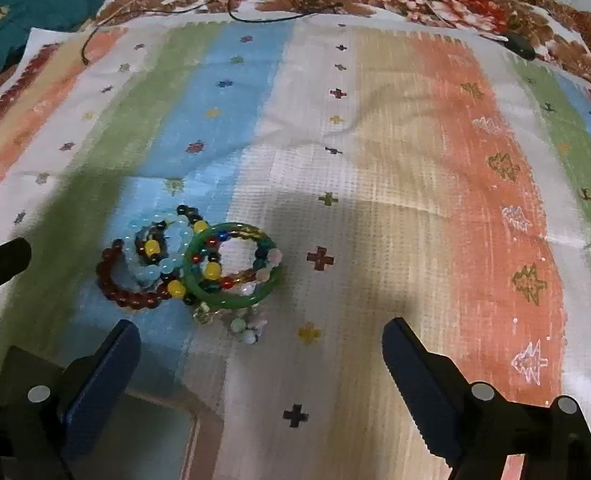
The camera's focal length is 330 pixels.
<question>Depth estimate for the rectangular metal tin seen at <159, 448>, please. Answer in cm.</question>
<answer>12.8 cm</answer>
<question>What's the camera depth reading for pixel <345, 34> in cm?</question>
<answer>44.7 cm</answer>
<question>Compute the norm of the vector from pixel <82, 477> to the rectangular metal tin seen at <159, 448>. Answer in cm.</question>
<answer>5.1 cm</answer>
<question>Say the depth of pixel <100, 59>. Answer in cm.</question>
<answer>44.8 cm</answer>
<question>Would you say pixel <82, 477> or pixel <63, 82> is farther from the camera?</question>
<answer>pixel <63, 82></answer>
